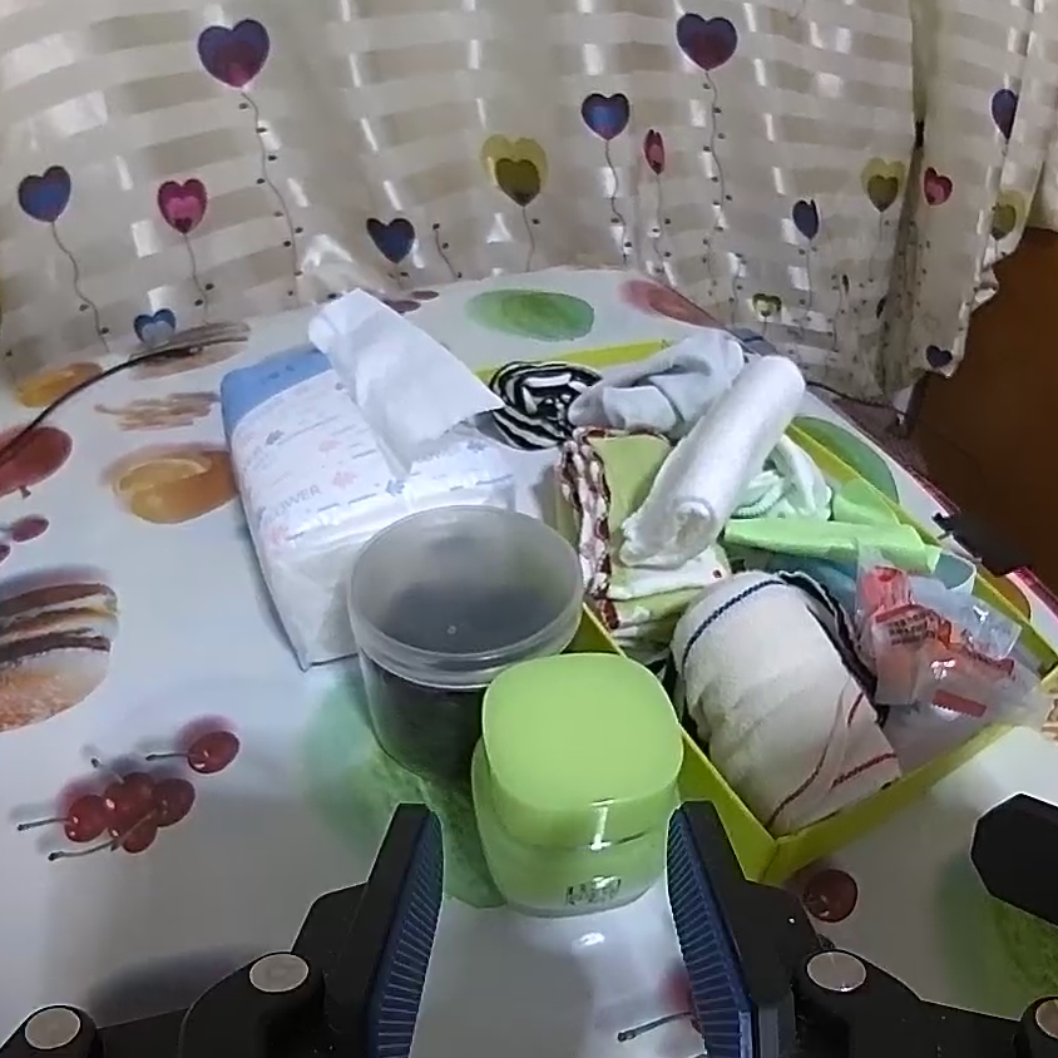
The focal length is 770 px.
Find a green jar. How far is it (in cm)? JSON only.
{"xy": [583, 748], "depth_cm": 17.9}
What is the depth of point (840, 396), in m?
0.84
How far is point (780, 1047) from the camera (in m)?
0.07
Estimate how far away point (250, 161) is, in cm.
54.9
